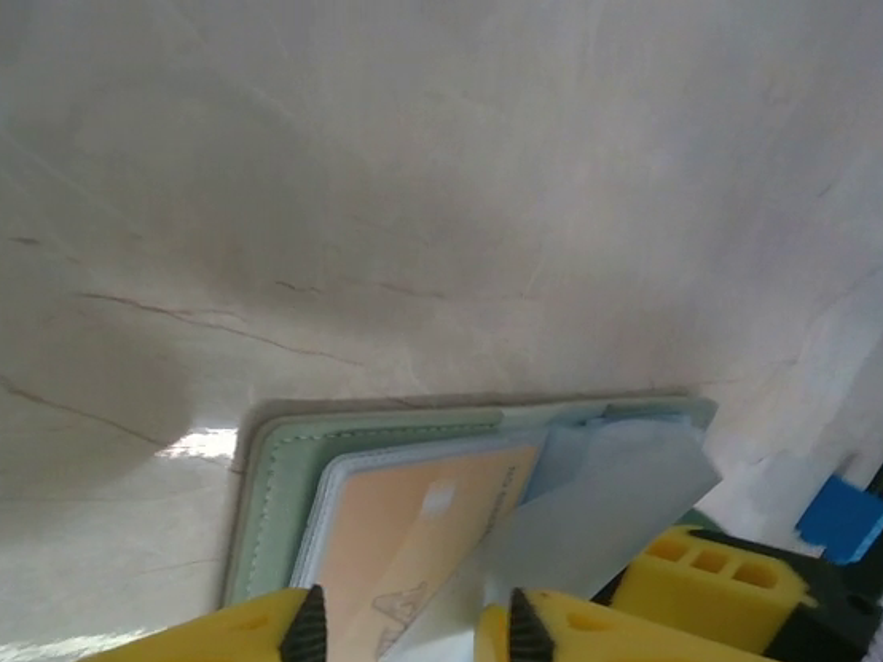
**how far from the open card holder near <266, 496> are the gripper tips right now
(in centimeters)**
Roughly 3.7 centimeters.

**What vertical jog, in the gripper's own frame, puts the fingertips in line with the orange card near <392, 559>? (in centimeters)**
Down by 2.2 centimeters.

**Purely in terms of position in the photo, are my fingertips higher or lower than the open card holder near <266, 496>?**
Lower.

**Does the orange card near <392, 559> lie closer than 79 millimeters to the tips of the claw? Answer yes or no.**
yes

